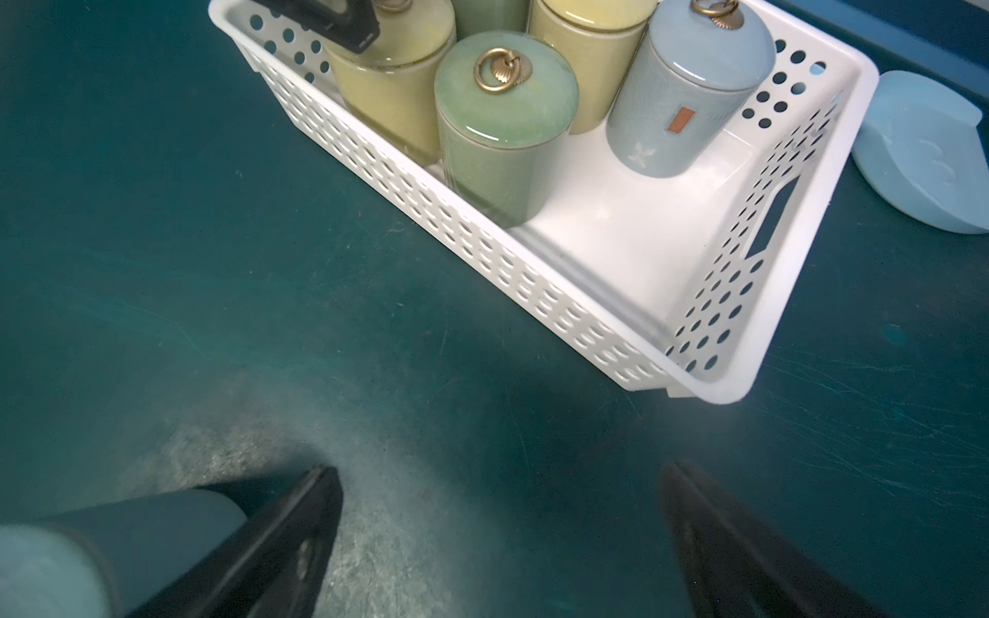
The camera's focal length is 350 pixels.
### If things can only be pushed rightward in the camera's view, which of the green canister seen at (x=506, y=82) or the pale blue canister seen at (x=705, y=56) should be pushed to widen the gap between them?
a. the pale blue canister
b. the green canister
a.

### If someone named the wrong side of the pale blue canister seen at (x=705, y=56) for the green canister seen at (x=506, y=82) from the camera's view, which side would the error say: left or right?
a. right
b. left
a.

